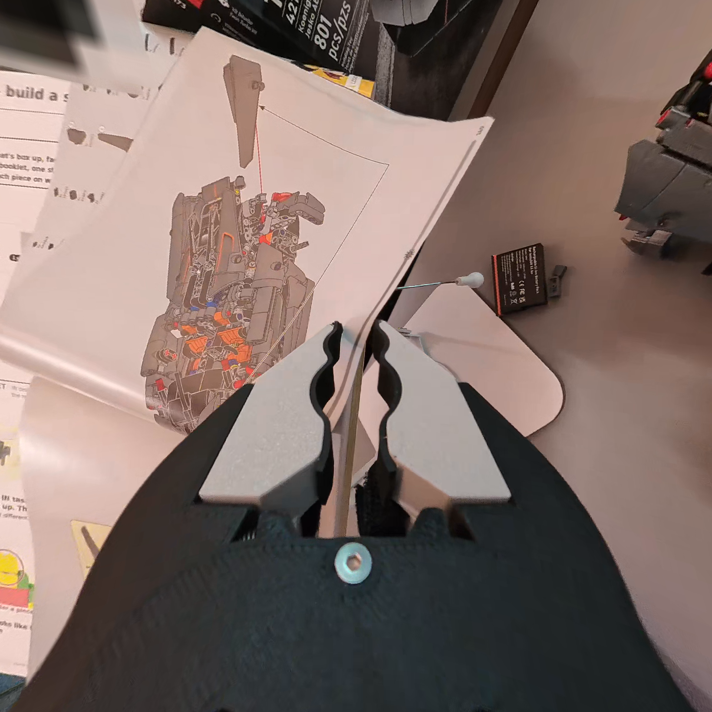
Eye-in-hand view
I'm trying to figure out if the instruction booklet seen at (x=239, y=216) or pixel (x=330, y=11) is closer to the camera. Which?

The nearer one is the instruction booklet seen at (x=239, y=216).

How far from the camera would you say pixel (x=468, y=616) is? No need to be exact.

43 millimeters, roughly.

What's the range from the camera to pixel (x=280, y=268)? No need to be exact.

Roughly 162 millimeters.

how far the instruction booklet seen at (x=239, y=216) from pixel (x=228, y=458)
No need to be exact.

Best guess: 151 millimeters.

